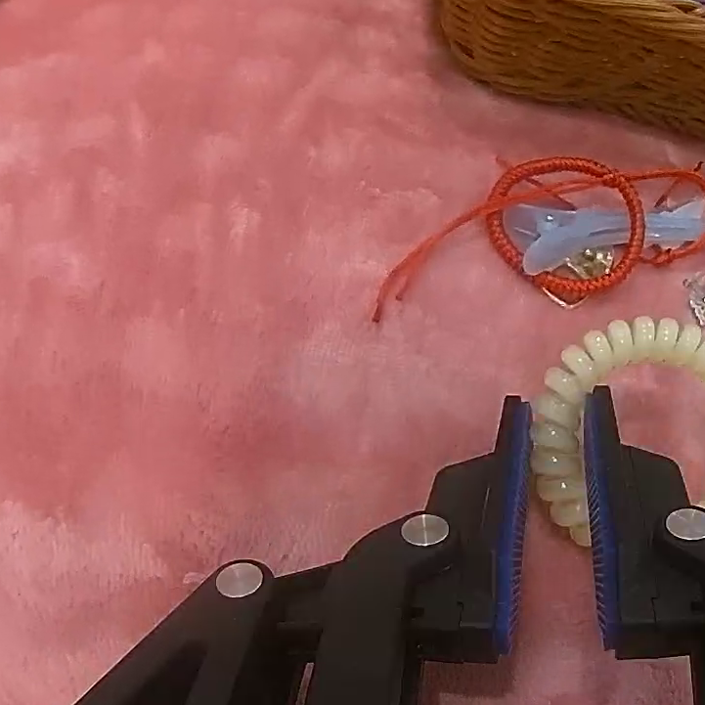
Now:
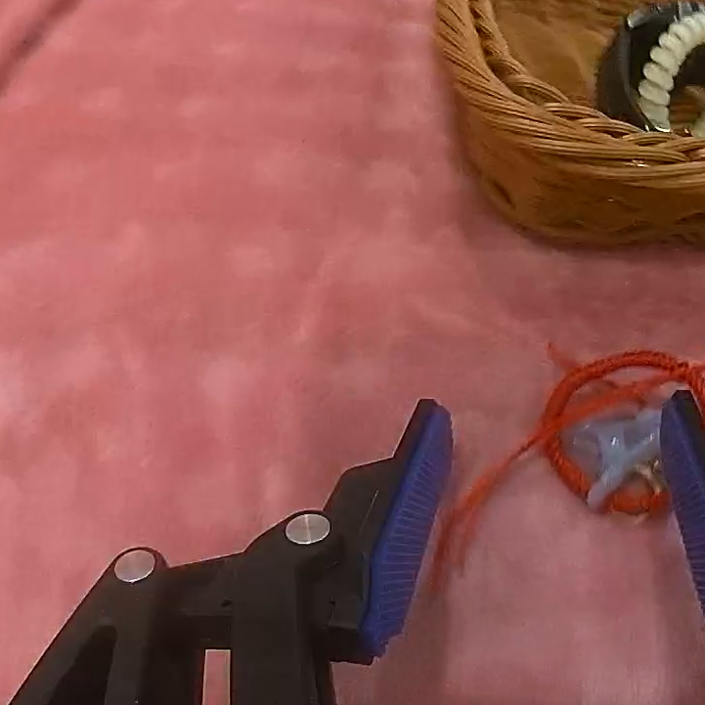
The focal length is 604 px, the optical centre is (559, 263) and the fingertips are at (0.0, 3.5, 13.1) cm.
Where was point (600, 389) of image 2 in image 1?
[539, 186]
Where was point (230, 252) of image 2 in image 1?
[234, 68]
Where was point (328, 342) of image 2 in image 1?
[308, 132]
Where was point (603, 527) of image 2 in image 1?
[538, 304]
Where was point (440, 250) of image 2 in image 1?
[410, 85]
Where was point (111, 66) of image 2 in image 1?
out of view
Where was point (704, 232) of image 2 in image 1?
[641, 105]
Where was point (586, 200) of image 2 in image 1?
[535, 35]
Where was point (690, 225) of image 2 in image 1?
[628, 94]
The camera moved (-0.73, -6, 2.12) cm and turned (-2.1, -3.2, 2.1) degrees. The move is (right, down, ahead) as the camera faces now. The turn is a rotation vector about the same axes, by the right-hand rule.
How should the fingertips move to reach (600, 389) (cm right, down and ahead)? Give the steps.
Match in image 1: (539, 186)
Lens distortion: small
With the camera's turn undone = (539, 186) rotated by (2.1, 3.2, -2.1) degrees = (569, 164)
Parallax in y = 164 - 389 = -225 px
Pixels from centre = 164 - 263 = -99 px
Depth = (focal length × move down - pixels from centre × move ahead) / parallax = (604 × (-6) - (-99) × 2.12) / (-225) = (-3624 - (-209.88)) / (-225) = -3414.12 / (-225) = 15.2 cm
Right of the camera = (x - centre x) × depth / focal length = (600 - 559) × 15.2 / 604 = 1.0 cm
Down from the camera = (y - centre y) × depth / focal length = (389 - 263) × 15.2 / 604 = 3.2 cm
From the fingertips = (right, down, depth) - fingertips = (1.0, 3.2, 15.2) - (0.0, 3.5, 13.1) = (1.0, -0.3, 2.1) cm
Would closing now pinch that exact spot? no
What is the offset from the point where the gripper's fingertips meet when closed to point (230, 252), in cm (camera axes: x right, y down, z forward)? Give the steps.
Match in image 1: (234, 68)
Lens distortion: too large to triangulate
Estimated depth ≈ 14.4 cm
Right of the camera ≈ -8.8 cm
Down from the camera ≈ -0.3 cm
From the fingertips = (right, down, depth) - fingertips = (-8.8, -0.3, 14.4) - (0.0, 3.5, 13.1) = (-8.8, -3.8, 1.3) cm
Would closing now pinch that exact spot? no
